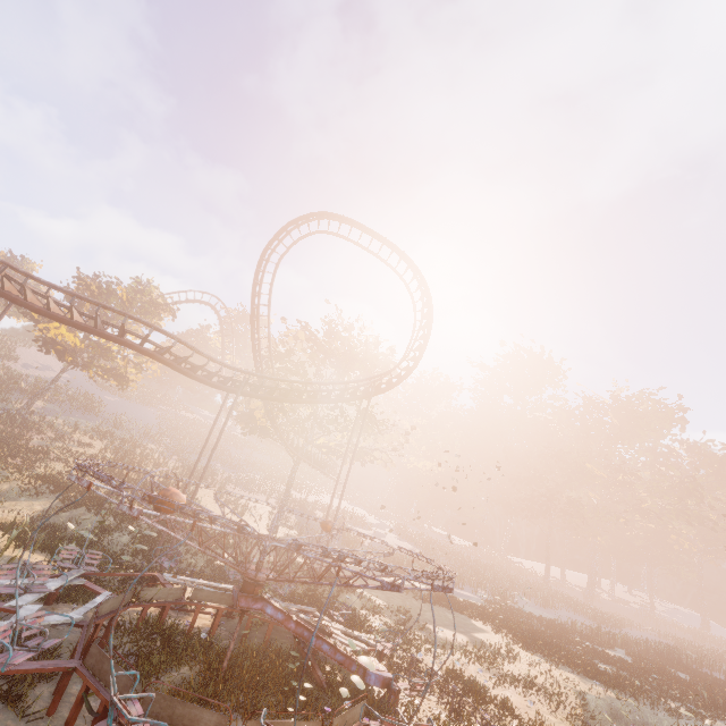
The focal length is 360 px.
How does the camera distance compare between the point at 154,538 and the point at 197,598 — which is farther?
the point at 154,538

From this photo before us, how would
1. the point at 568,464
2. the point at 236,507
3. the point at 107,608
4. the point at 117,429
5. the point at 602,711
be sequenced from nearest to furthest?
the point at 107,608 < the point at 602,711 < the point at 236,507 < the point at 117,429 < the point at 568,464

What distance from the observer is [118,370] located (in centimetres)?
3391

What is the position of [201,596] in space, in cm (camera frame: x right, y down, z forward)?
(-524, 756, 1177)

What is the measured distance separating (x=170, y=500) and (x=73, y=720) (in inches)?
180

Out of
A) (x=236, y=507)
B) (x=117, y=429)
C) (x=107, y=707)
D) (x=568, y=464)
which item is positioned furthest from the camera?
(x=568, y=464)

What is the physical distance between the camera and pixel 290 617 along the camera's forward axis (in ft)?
32.0

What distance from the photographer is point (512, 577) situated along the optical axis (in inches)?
2002

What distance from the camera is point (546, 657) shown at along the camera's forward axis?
62.2 feet

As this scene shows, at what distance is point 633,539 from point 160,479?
85.9 meters

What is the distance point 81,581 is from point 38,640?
5.28 metres

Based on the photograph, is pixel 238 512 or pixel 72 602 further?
pixel 238 512

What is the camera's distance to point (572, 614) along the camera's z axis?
43562 mm

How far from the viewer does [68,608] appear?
1073 centimetres

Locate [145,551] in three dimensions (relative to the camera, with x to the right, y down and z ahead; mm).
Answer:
(-10463, 9097, 17484)

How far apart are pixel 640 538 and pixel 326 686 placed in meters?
90.0

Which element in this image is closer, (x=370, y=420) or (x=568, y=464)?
(x=370, y=420)

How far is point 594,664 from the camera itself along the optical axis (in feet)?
65.0

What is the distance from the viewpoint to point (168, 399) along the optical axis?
7612 centimetres

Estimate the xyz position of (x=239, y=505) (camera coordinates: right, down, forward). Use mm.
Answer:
(-11539, 13347, 34031)

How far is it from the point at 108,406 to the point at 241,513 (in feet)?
98.0

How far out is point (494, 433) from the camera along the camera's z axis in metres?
64.8

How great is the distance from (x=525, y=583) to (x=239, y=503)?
125ft
